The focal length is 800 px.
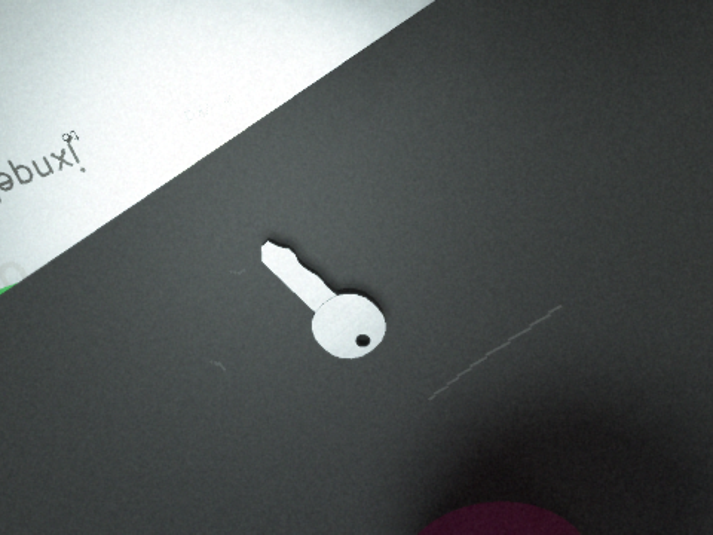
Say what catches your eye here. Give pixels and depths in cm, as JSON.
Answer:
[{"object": "key", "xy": [329, 305], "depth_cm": 20.8}]

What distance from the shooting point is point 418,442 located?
0.230m

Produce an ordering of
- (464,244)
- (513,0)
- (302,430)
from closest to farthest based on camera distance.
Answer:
(513,0) < (464,244) < (302,430)

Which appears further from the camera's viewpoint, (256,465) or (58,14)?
(256,465)

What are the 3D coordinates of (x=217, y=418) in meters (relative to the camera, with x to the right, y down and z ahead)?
(-0.039, 0.043, 0.227)

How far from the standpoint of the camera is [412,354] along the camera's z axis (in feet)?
0.715

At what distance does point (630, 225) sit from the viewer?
20.2cm

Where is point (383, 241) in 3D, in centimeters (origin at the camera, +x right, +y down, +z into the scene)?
(0.7, -0.7, 20.4)

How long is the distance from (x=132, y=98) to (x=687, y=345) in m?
0.156

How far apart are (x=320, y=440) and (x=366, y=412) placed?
0.054ft

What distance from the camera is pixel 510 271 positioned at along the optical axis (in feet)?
0.680

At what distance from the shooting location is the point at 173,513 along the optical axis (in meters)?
0.242

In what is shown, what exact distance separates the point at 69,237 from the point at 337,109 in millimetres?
76

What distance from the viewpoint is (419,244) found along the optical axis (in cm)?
20.4

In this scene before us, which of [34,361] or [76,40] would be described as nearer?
[76,40]

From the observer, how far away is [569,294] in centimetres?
21.0

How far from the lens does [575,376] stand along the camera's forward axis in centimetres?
22.1

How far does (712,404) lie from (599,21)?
0.112 m
